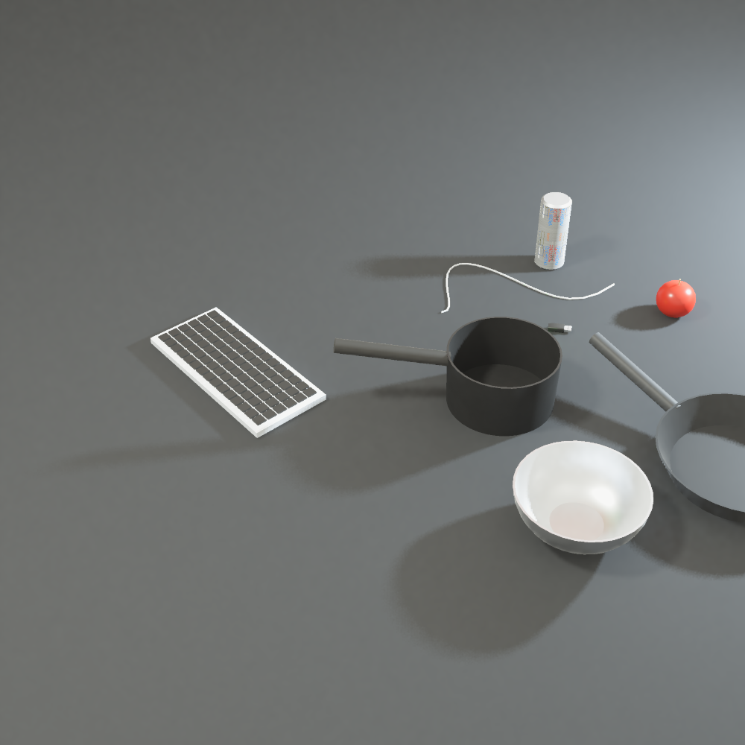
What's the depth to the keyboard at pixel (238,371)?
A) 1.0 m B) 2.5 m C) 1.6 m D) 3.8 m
C

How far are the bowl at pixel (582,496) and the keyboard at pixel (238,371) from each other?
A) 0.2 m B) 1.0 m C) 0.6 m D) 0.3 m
C

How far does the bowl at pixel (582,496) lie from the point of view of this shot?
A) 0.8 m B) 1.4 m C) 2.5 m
B

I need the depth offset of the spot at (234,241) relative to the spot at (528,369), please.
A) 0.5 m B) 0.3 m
B

